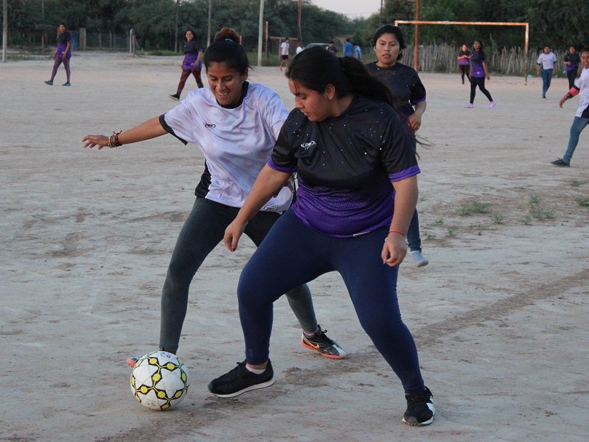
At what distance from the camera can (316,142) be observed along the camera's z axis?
3866mm

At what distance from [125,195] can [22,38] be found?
6491 cm

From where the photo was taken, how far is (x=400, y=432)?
3866 millimetres

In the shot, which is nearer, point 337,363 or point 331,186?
point 331,186

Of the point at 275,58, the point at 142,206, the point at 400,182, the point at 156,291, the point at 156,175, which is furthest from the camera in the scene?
the point at 275,58

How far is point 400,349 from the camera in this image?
3.88m

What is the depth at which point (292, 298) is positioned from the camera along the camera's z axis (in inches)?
193

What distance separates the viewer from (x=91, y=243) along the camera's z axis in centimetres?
759

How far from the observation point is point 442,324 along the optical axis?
18.2 feet

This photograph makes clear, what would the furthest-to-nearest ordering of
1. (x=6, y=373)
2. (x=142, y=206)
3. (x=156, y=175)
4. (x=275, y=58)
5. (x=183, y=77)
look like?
1. (x=275, y=58)
2. (x=183, y=77)
3. (x=156, y=175)
4. (x=142, y=206)
5. (x=6, y=373)

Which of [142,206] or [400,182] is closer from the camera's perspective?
[400,182]

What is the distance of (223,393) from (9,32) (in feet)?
230

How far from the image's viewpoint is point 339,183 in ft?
12.6

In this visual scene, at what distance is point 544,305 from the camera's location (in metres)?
5.99

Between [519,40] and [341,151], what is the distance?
6172cm

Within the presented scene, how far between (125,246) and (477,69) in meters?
18.1

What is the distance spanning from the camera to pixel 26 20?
69.8m

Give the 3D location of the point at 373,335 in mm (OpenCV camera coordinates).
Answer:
(341, 497, 3838)

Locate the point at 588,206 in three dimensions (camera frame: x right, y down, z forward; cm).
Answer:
(327, -16, 981)

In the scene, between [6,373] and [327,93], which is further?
[6,373]

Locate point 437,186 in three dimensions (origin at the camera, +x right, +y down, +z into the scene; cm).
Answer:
(175, -42, 1078)

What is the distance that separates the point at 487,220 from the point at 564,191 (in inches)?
91.4

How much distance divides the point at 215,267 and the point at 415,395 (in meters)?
3.23
